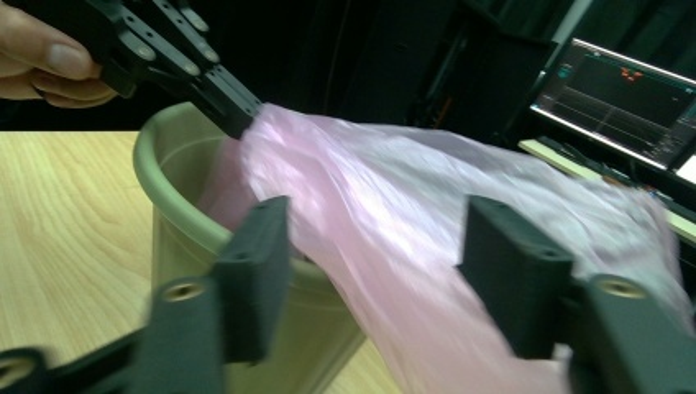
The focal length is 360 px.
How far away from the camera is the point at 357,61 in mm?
1539

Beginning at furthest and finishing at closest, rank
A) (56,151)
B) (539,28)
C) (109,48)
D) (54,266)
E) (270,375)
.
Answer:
(539,28)
(56,151)
(54,266)
(270,375)
(109,48)

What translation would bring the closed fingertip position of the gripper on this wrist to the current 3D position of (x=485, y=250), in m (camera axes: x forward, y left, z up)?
(-0.025, -0.025, -0.005)

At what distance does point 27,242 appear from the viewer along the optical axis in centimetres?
34.2

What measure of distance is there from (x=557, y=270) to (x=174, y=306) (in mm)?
71

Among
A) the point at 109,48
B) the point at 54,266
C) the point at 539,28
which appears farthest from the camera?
the point at 539,28

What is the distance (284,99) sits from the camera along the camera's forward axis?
1583mm

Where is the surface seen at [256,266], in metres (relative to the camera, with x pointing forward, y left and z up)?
(0.070, 0.018, -0.013)

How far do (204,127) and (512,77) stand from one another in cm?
173.5

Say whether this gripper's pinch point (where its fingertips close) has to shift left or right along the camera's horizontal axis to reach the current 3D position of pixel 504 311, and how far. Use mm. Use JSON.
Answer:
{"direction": "right", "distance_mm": 26}

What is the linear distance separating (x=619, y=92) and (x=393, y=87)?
3.176ft

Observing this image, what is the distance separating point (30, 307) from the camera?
11.50 inches

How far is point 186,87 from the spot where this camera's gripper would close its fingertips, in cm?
14.6

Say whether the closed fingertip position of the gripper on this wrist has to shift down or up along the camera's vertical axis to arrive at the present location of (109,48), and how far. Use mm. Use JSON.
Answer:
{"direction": "up", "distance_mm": 84}

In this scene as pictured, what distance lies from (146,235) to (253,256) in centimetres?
39.4

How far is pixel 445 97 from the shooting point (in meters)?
2.051

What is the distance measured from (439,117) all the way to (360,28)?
32.08 inches

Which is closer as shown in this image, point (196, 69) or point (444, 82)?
point (196, 69)

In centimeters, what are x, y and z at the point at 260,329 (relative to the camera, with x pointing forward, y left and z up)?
(7.3, 1.8, -2.7)

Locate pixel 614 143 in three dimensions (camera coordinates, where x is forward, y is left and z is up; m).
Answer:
(1.556, -1.181, 0.241)

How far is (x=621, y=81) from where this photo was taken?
4.941 feet

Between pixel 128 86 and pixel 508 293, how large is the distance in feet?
0.681

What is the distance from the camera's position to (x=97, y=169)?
18.34 inches

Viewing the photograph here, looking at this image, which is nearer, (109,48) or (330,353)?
(109,48)

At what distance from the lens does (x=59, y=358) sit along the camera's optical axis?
0.882 feet

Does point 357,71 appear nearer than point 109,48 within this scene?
No

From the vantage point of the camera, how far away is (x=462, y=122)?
73.57 inches
